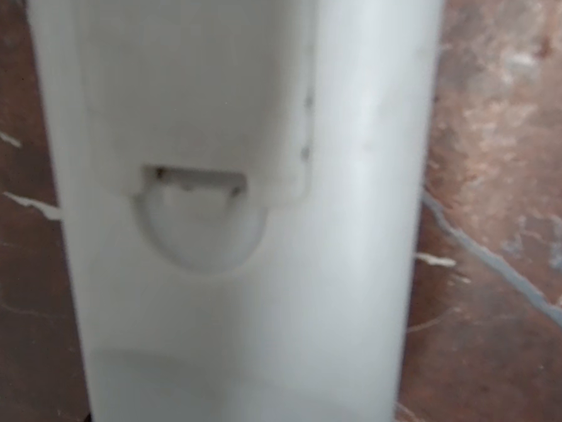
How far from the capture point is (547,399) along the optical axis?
95 millimetres

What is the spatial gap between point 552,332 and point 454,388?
2.2cm

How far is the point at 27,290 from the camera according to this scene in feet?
0.32

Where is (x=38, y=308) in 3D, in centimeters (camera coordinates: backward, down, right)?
(-10.0, 2.2, -5.9)

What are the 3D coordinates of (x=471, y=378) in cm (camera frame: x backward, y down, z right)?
(-9.5, 3.2, 3.9)

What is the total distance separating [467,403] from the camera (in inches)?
3.87

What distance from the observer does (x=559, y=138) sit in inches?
2.78

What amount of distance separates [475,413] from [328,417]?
0.180ft

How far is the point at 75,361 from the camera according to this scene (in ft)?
0.35

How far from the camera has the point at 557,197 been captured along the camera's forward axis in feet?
0.25

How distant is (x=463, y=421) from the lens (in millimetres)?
101

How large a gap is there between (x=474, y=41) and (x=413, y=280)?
0.136ft

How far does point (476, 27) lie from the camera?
64 millimetres

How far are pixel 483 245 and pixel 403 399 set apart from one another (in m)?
0.04

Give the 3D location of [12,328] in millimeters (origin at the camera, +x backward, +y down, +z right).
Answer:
(-104, 28, -69)

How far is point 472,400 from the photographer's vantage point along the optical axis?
0.10 meters
